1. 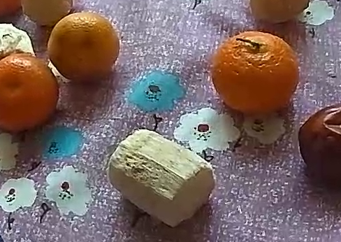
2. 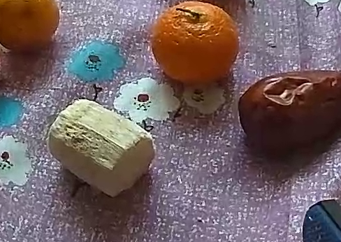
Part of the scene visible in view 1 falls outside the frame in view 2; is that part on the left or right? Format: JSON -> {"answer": "left"}
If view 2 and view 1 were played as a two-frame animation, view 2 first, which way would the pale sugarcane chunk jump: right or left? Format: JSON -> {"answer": "right"}
